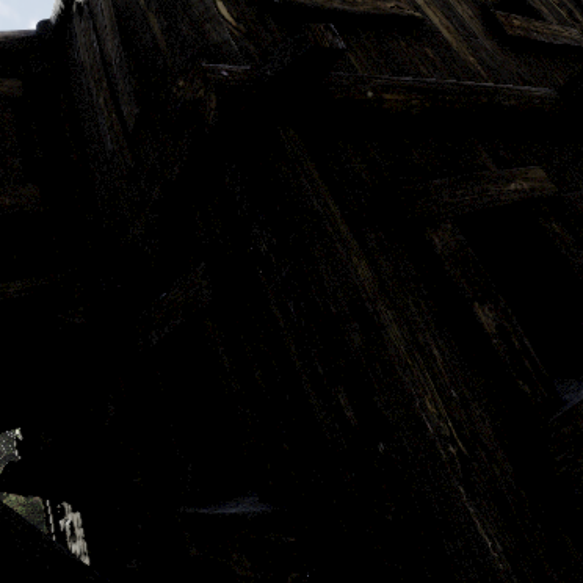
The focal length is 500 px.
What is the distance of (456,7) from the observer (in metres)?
4.10

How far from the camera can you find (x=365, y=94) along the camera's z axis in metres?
2.50

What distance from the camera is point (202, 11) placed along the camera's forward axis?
7.82 feet

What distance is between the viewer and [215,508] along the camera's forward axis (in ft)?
9.30

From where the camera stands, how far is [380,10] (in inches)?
128

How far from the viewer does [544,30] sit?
4.50m

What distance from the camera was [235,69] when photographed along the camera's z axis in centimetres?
204

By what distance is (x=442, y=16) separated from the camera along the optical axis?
387 centimetres
